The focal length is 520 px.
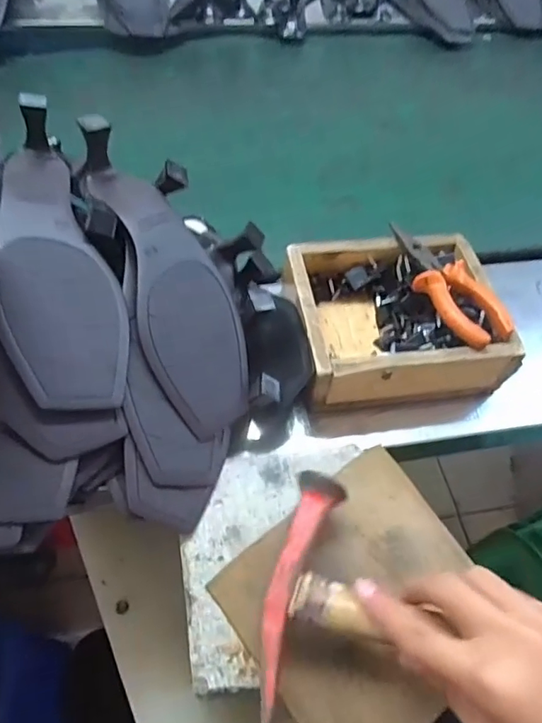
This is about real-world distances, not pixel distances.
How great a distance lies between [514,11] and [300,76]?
0.448 metres

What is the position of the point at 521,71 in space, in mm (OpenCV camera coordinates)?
(407, -472, 846)

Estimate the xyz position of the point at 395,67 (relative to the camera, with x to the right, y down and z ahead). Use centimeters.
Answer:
(20.4, -48.0, 84.8)

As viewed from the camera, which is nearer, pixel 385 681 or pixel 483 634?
pixel 483 634

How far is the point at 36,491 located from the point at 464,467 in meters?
1.183

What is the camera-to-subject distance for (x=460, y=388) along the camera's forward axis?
18.34 inches

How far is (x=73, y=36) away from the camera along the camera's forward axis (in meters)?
0.875

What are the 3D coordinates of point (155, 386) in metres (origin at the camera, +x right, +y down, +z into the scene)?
(-0.081, 0.018, 0.364)

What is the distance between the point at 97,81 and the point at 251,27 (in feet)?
0.912

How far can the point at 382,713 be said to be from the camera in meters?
0.313

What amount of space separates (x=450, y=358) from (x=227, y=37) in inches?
29.68

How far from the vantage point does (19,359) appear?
0.324 metres

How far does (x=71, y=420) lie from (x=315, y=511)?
16.8 centimetres

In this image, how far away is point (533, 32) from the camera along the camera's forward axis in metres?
0.941

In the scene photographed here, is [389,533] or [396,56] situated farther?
[396,56]

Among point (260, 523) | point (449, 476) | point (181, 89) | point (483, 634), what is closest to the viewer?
point (483, 634)

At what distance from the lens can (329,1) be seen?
944mm

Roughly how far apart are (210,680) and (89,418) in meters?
0.178

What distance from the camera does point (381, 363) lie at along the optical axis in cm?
41.6

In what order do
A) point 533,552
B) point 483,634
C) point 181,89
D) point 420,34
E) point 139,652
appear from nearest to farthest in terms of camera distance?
point 483,634
point 139,652
point 533,552
point 181,89
point 420,34

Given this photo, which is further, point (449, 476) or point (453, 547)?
point (449, 476)

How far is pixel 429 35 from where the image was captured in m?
0.915

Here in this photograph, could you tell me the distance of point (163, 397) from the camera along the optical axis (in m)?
0.366
